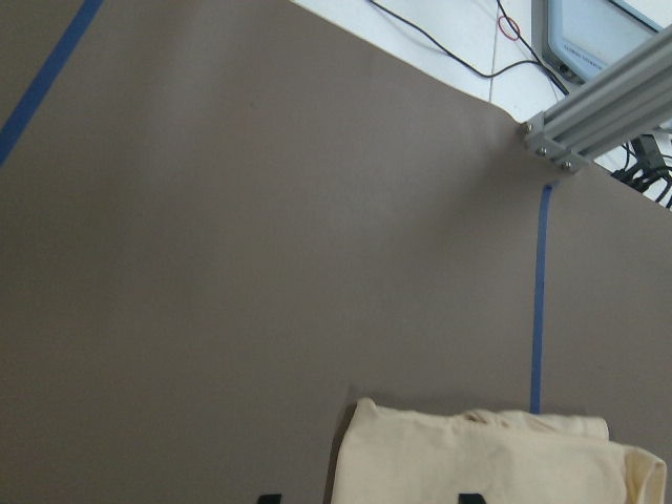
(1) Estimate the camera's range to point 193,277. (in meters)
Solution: 0.297 m.
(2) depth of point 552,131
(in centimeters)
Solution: 43.8 cm.
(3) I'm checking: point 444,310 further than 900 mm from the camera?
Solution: Nope.
